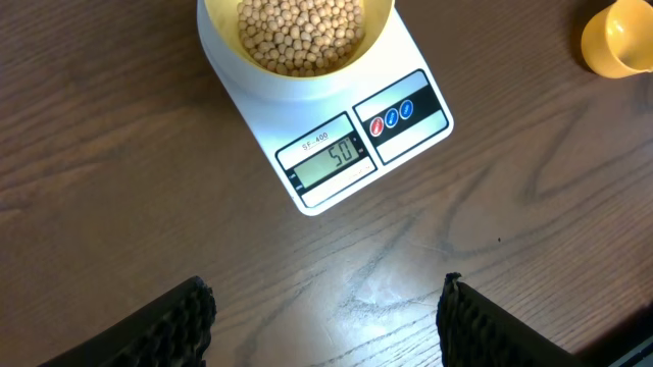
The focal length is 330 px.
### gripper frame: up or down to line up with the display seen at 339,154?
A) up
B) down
B

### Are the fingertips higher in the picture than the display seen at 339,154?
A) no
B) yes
A

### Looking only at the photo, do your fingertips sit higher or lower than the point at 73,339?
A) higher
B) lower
A

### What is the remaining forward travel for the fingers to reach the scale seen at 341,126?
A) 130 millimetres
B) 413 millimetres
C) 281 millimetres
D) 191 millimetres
D

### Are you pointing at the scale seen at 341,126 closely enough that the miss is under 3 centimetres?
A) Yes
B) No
A

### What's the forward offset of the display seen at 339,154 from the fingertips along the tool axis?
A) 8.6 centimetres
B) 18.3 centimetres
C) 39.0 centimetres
B

